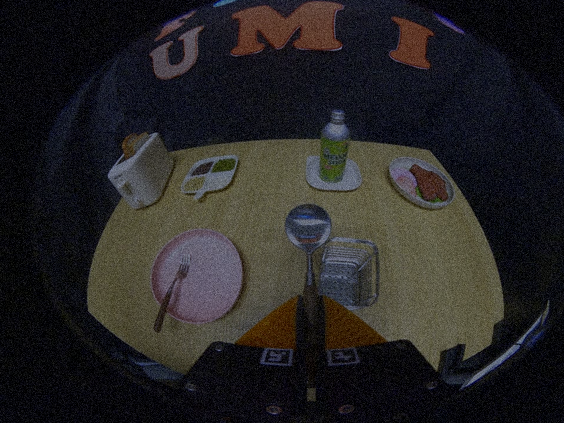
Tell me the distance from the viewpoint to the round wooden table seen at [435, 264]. 26.6 cm from the camera.
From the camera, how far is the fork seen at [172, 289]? Somewhere near 28.2 cm.
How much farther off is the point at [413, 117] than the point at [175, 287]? The gap is 17.9 cm.
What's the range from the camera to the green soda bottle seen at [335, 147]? That's 34.4 cm.
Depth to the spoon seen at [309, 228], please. Somewhere near 17.9 cm.
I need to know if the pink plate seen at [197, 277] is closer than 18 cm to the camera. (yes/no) no
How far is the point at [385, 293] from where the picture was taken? I'd estimate 25.7 cm.
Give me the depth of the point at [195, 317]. About 26.2 cm from the camera.
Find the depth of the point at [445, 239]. Looks like 29.3 cm.
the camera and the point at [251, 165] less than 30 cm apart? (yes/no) no
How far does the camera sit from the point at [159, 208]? That's 47.2 cm.
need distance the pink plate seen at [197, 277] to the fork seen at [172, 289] The distance is about 6.0 cm.
